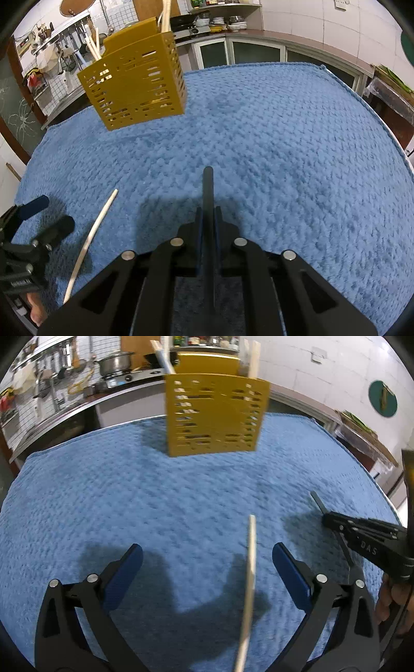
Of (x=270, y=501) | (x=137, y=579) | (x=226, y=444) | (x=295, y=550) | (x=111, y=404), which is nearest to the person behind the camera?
(x=137, y=579)

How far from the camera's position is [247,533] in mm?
163

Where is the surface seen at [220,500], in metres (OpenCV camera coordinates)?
(0.017, 0.000, 0.191)

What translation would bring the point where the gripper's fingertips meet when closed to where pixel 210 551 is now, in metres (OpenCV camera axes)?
(0.003, 0.015, 0.019)

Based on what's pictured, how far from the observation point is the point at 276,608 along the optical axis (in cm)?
11.3

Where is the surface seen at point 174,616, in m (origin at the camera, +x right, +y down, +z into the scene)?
(-0.028, 0.097, 0.107)

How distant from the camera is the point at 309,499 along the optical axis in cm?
20.3

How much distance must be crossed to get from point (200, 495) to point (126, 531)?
0.314 feet

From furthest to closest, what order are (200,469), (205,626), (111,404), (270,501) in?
(111,404)
(200,469)
(270,501)
(205,626)

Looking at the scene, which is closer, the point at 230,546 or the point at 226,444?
the point at 230,546

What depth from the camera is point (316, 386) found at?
0.913 metres

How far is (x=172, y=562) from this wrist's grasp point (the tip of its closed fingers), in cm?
4.0

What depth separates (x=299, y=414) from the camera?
829 mm

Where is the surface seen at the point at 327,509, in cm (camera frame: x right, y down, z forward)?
(18.2, 1.3, 19.2)

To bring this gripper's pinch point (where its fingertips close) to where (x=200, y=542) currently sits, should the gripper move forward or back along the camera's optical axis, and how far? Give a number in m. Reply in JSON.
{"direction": "forward", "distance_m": 0.024}

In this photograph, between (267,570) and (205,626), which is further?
(267,570)

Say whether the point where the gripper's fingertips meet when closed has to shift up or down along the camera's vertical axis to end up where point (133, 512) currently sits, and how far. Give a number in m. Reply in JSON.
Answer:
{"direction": "up", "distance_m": 0.021}

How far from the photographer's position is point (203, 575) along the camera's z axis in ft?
0.439

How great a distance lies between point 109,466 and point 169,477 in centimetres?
10.8

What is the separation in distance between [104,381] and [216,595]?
1163 mm

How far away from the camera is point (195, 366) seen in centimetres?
19.2

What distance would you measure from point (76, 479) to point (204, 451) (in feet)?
0.731

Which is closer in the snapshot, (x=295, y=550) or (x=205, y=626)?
(x=205, y=626)

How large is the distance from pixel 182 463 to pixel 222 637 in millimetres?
223

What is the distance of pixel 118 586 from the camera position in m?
0.070

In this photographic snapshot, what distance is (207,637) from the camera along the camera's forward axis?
0.317 ft

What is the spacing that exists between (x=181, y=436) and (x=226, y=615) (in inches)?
8.93
